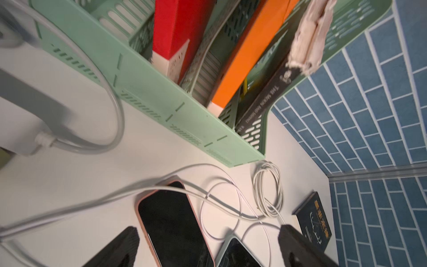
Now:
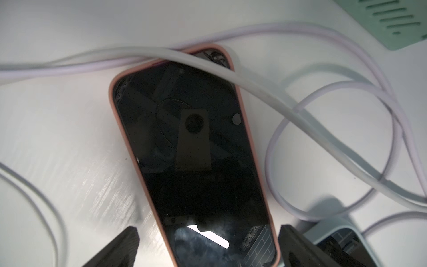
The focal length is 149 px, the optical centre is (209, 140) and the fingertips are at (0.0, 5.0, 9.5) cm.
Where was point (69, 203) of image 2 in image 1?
out of view
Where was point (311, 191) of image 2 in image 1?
[219, 228]
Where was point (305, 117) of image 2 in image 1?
[210, 197]
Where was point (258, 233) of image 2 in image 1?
[206, 258]
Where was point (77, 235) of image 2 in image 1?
out of view
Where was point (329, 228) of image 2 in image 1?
[228, 241]
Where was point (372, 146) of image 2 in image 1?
[234, 202]
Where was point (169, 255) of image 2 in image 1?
out of view
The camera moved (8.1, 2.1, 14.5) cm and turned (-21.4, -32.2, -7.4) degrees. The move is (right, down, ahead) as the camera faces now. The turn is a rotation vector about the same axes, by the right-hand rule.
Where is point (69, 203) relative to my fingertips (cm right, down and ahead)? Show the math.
Match in image 1: out of view, so can't triangulate
Depth by eye ≈ 9.6 cm
Right of the camera ≈ -9.0 cm
Down from the camera ≈ 3.8 cm
Offset = (right, down, depth) - fingertips = (-9.0, 3.8, 9.6) - (0.0, 5.0, 9.5) = (-9.0, -1.2, 0.1) cm
Between the fingers? no
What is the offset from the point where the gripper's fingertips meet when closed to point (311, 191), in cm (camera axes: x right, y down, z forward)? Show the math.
Match in image 1: (219, 228)
Lens distortion: small, but non-square pixels can throw off triangulation
Depth by eye ≈ 11.5 cm
Right of the camera ≈ 7.9 cm
Down from the camera ≈ 3.7 cm
Offset = (right, down, depth) - fingertips = (7.9, 3.7, 11.5) - (0.0, 5.0, 9.5) = (7.9, -1.3, 2.0) cm
Between the fingers? no
